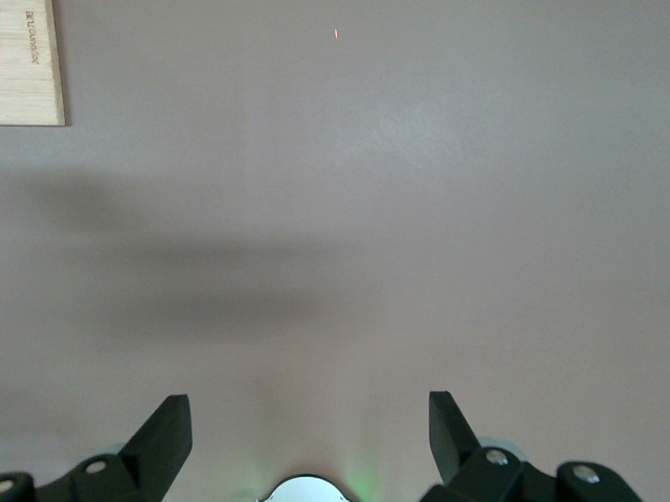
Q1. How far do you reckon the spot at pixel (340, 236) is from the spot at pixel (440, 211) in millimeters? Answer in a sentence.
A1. Measured point to point, the spot at pixel (340, 236) and the spot at pixel (440, 211) are 161mm apart.

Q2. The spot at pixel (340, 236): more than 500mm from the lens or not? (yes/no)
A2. yes

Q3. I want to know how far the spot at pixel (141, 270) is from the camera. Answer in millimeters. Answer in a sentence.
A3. Seen from the camera, the spot at pixel (141, 270) lies at a depth of 663mm.

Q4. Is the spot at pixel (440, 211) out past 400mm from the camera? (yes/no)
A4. yes

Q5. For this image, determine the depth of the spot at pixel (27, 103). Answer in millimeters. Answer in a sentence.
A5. The distance between the lens and the spot at pixel (27, 103) is 598mm.

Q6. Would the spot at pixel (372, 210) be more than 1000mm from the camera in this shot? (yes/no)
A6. no

